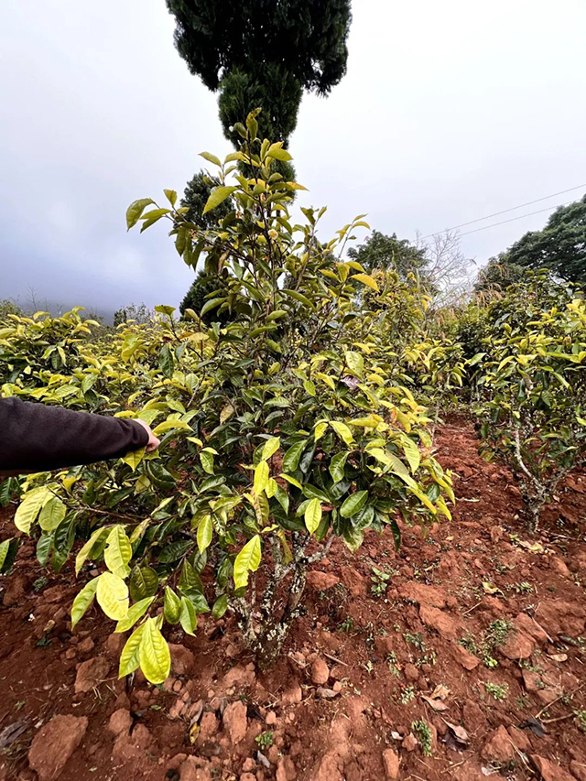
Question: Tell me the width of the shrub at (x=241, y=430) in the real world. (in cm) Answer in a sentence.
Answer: The shrub at (x=241, y=430) measures 130.7 cm across.

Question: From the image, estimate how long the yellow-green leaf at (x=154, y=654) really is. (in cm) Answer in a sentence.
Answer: Along its longest axis, the yellow-green leaf at (x=154, y=654) measures 10.9 cm.

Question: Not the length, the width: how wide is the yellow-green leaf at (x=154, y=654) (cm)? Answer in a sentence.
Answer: The span of the yellow-green leaf at (x=154, y=654) from edge to edge is 5.2 cm.

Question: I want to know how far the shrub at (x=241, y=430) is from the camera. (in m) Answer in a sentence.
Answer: In camera coordinates, the shrub at (x=241, y=430) has a depth of 1.007 m.

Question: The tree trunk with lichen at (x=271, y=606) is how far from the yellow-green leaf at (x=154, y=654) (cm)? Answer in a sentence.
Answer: The tree trunk with lichen at (x=271, y=606) lies at a distance from the yellow-green leaf at (x=154, y=654) of about 68.3 cm.

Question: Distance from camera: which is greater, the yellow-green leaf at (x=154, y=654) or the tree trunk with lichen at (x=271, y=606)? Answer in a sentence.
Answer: Checking the yellow-green leaf at (x=154, y=654) against the tree trunk with lichen at (x=271, y=606), the farther from the camera turns out to be the tree trunk with lichen.

